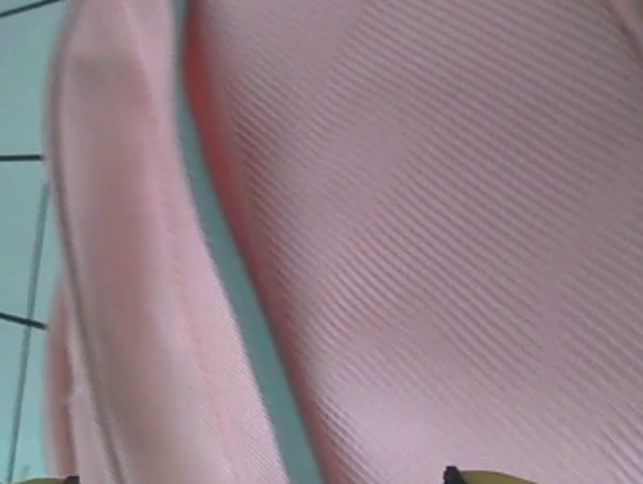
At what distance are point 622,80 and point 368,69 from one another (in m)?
0.065

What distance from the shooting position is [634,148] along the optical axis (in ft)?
0.538

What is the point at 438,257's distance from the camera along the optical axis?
191 millimetres

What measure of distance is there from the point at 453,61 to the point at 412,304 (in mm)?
60

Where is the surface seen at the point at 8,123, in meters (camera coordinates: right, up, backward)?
(-0.205, 0.078, -0.484)

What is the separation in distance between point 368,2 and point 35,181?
31.3 cm

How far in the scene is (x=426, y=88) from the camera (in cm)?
19.5

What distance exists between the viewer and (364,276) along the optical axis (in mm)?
203

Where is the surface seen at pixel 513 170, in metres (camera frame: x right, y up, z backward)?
(0.044, 0.016, -0.181)

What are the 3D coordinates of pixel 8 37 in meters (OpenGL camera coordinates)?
(-0.210, 0.137, -0.495)

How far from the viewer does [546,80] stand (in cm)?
17.6

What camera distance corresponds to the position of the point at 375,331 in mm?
200

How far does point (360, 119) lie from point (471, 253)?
0.048 m

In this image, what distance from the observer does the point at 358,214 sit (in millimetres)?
206

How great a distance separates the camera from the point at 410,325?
0.194m

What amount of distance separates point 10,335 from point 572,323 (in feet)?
1.236

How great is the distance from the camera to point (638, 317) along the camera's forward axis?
0.537 ft
